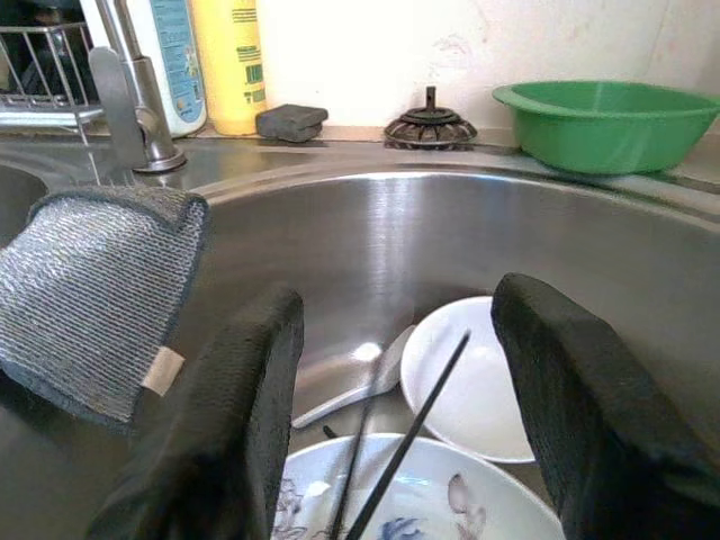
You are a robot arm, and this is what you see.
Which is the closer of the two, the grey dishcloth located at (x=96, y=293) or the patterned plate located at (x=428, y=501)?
grey dishcloth
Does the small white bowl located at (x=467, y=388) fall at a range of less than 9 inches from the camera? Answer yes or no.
no
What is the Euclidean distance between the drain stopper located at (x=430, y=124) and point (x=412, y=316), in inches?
6.2
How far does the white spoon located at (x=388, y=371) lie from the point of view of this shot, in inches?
14.8
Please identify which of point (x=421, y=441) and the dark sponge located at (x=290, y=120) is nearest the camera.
point (x=421, y=441)
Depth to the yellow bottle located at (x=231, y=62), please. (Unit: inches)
14.1
